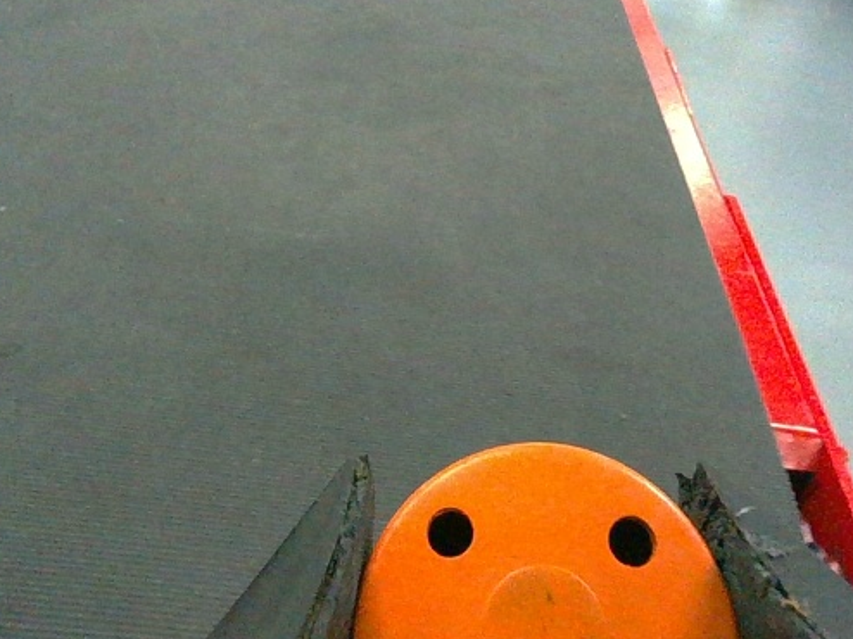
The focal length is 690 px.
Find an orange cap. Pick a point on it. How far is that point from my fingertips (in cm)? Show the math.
Where the fingertips would meet: pixel (514, 451), depth ~ 10.1 cm
Orange cap: pixel (537, 572), depth ~ 7.9 cm
Forward = object depth - fingertip depth = 7.9 - 10.1 = -2.2 cm
Right of the fingertips ~ 0.1 cm
Down from the fingertips ~ 0.9 cm
Total distance = sqrt(forward**2 + right**2 + down**2) = sqrt((-2.2)**2 + 0.1**2 + 0.9**2) = 2.4 cm
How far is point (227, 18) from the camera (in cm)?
61.3
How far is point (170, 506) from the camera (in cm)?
28.1
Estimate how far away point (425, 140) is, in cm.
51.0
